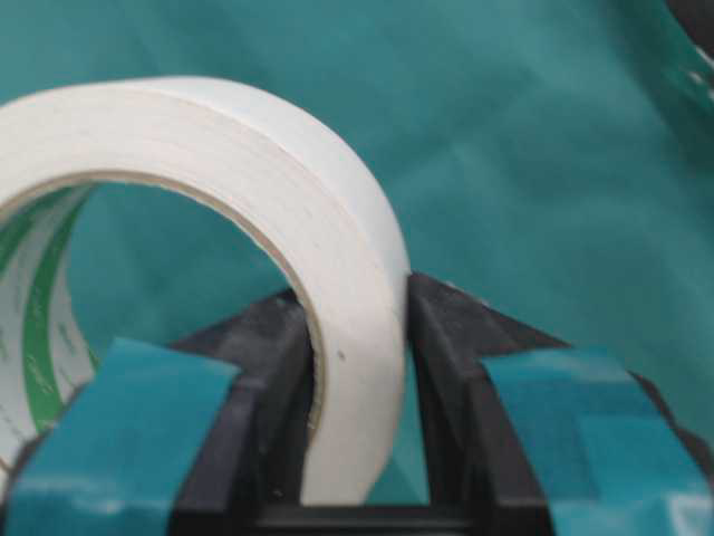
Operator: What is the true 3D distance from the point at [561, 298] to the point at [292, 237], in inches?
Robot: approx. 10.3 in
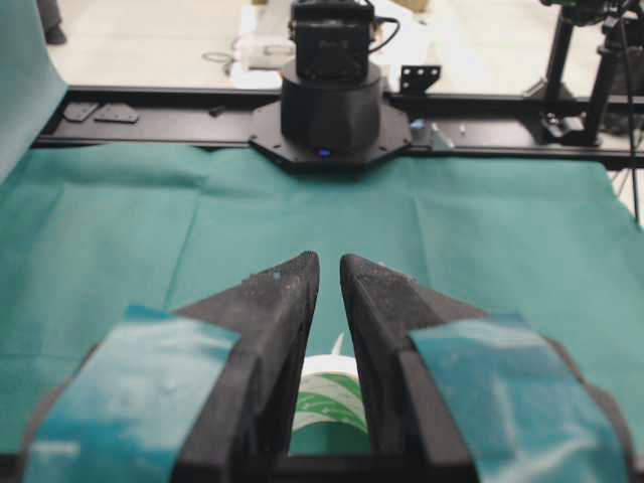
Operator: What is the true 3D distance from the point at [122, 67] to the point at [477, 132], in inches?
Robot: approx. 101.7 in
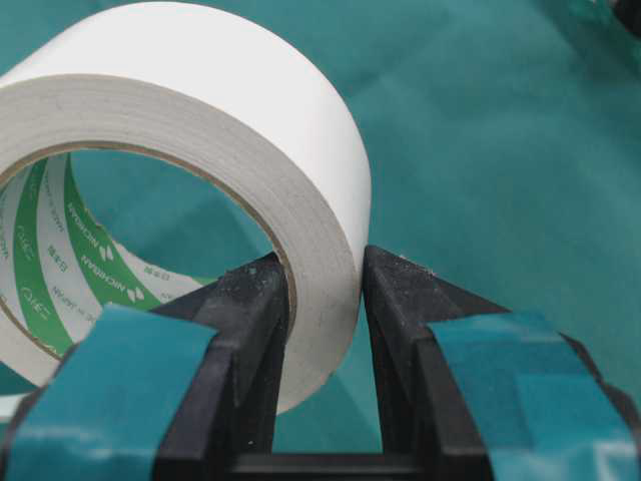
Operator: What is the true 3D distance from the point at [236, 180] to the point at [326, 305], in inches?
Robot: approx. 1.4 in
